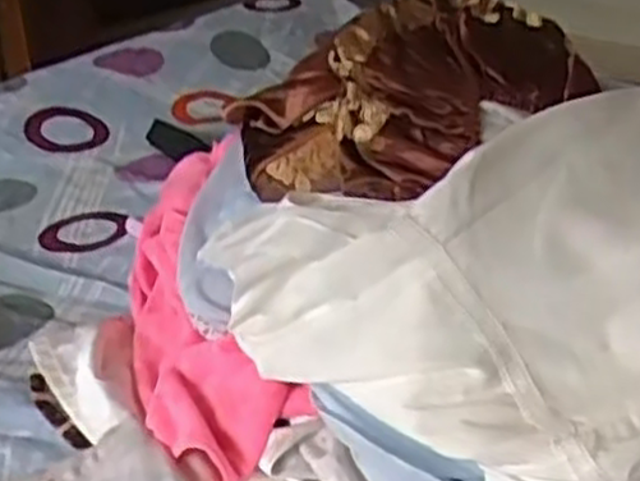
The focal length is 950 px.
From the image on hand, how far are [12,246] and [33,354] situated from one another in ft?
0.700

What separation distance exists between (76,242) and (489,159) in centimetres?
50.8

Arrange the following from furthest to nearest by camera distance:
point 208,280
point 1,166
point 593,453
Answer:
point 1,166 → point 208,280 → point 593,453

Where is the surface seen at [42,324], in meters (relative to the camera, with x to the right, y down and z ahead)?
(-0.245, 0.075, 0.875)

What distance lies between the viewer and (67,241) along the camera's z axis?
100.4 cm

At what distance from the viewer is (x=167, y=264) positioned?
0.821 meters

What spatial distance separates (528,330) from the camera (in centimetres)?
64.1

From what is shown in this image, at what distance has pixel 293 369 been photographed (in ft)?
2.185

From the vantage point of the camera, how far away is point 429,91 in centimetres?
69.9

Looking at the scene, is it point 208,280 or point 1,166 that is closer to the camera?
point 208,280

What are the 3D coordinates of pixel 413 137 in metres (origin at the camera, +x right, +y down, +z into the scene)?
(0.069, -0.076, 0.697)

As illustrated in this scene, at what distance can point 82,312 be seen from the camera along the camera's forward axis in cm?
88.5

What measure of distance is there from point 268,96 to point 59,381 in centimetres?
28.2

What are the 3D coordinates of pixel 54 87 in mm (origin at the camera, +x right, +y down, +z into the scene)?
(-339, -196, 1265)

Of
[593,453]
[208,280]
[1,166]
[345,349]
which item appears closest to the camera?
[593,453]

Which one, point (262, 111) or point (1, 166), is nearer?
point (262, 111)

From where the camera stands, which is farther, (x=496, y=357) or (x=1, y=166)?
(x=1, y=166)

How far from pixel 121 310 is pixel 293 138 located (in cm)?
26.4

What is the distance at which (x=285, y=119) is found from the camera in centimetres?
76.5

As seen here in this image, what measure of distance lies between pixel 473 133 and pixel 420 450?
235 millimetres

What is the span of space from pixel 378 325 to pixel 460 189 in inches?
4.25

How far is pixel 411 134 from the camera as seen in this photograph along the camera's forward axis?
698 mm

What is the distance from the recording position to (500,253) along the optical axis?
0.647m
